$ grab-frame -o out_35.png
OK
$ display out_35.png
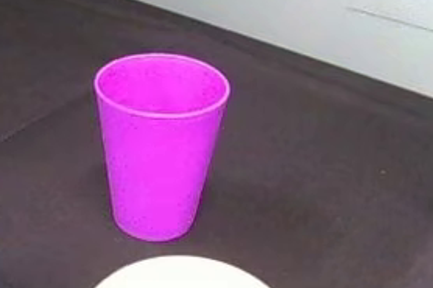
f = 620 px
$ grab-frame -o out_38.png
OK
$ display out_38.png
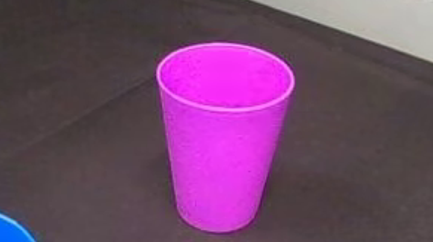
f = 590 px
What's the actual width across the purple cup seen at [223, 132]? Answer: It's about 0.054 meters across.
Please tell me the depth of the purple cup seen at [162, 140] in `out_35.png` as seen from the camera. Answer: About 0.274 meters.
